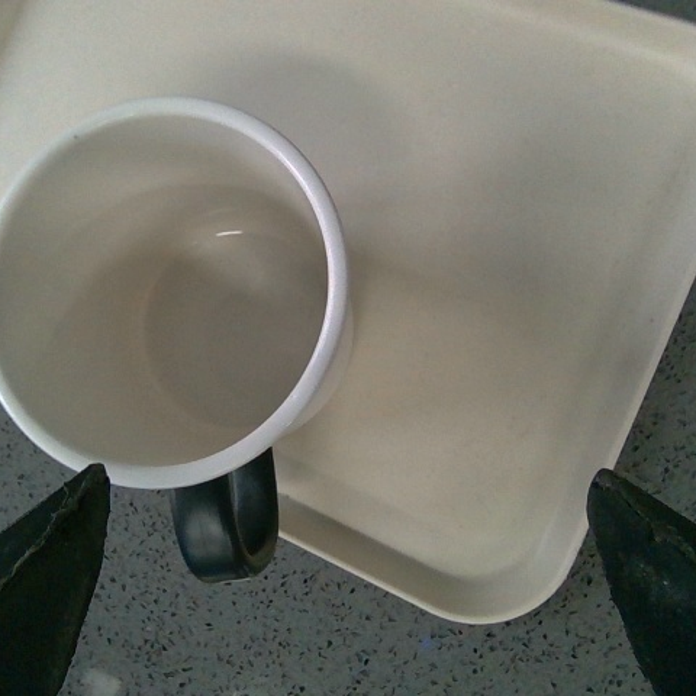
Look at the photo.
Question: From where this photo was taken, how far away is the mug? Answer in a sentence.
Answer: The range from the camera to the mug is 225mm.

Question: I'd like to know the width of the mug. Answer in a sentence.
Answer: To fit around the mug, the fingers should spread 95mm.

